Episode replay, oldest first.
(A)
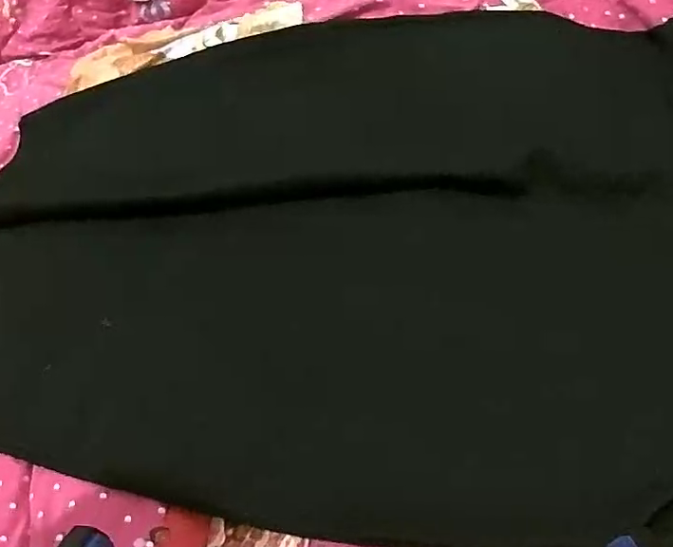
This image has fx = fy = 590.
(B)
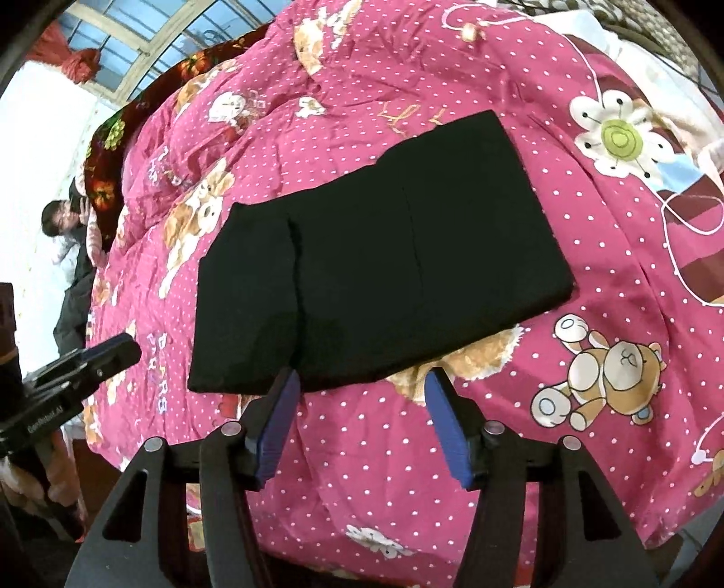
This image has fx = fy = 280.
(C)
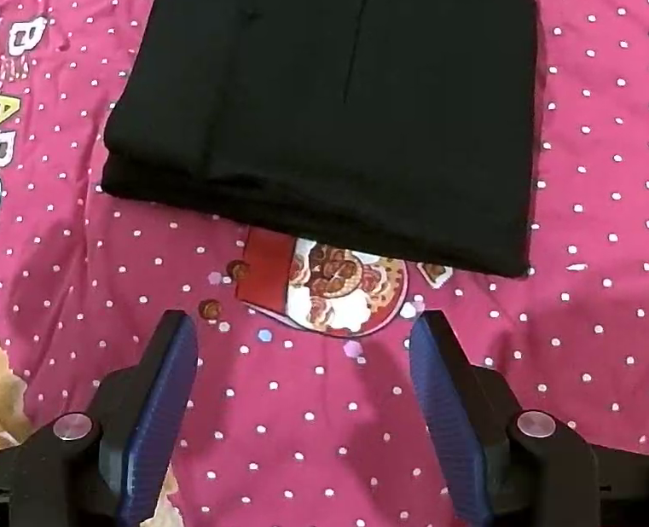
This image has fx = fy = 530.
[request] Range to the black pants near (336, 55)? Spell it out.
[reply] Twenty-three centimetres
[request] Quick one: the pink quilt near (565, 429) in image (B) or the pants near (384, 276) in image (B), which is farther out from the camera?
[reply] The pants
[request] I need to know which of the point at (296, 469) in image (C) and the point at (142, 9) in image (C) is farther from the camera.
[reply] The point at (142, 9) in image (C)
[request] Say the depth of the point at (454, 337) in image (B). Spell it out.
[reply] Eighteen centimetres
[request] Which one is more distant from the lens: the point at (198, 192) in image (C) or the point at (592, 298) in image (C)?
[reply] The point at (198, 192) in image (C)
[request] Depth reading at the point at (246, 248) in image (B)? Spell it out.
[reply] Thirty centimetres
